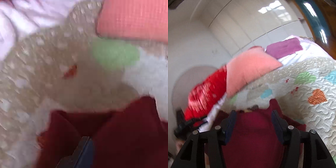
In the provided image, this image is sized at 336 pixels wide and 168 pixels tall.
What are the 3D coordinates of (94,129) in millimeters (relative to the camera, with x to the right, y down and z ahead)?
(10, 48, 193)

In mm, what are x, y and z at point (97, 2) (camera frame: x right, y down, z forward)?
(20, -184, 385)

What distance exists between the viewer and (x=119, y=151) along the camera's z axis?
0.591 feet

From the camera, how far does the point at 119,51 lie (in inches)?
12.16

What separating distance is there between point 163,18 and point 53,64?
0.702ft

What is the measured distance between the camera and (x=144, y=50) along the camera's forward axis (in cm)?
32.6

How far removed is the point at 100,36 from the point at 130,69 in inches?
3.32

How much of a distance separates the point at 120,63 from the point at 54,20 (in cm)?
15.0

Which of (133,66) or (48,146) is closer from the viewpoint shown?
(48,146)

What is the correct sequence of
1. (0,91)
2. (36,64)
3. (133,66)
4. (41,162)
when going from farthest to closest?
(133,66), (36,64), (0,91), (41,162)

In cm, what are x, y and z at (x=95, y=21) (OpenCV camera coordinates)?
(1.8, -12.3, 34.6)

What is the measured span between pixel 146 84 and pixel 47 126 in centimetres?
17.1

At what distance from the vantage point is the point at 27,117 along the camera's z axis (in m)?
0.201

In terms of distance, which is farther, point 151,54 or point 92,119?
point 151,54

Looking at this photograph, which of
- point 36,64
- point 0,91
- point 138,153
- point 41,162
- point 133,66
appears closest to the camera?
point 41,162

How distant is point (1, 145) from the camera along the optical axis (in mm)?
172

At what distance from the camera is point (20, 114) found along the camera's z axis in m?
0.201

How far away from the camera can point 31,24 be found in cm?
29.7

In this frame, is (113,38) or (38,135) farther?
(113,38)

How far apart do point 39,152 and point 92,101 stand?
0.098 metres

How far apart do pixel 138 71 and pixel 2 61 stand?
215mm

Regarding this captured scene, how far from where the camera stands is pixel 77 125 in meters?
0.190

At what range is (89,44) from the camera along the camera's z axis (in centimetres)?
30.4
